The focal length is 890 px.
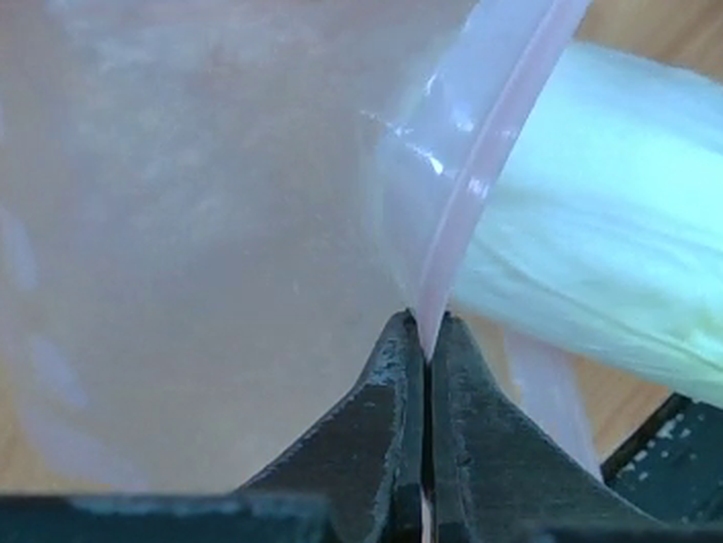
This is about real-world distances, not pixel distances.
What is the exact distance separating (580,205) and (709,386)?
2.24 inches

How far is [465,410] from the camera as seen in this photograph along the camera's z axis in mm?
102

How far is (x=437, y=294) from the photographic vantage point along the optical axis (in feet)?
0.448

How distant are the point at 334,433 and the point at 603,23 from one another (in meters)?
0.383

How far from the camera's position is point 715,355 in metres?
0.188

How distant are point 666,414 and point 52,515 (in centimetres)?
42.8

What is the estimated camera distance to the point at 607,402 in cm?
42.4

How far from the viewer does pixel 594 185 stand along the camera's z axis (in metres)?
0.171

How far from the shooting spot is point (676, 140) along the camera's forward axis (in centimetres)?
17.4

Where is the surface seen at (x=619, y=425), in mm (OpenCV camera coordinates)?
(126, 74, 424)

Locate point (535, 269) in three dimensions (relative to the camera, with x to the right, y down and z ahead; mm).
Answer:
(36, -1, 181)

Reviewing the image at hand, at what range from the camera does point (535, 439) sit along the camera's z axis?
0.093 metres

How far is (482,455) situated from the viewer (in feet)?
0.292

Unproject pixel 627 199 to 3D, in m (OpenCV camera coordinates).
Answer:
(0.053, -0.014, 0.173)

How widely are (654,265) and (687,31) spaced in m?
0.297

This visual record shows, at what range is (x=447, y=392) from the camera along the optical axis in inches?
4.29
